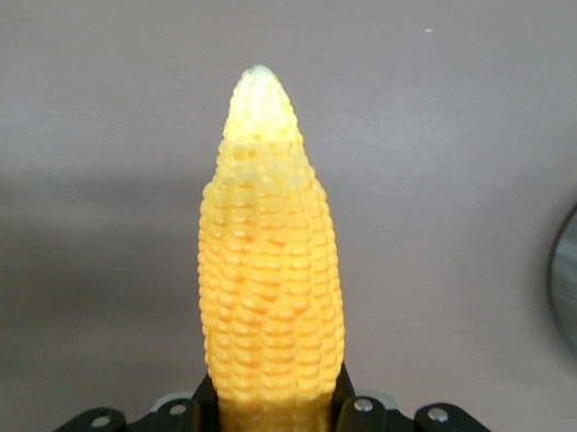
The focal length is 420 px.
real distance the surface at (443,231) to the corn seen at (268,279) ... 0.34 m
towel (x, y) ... No towel in this image
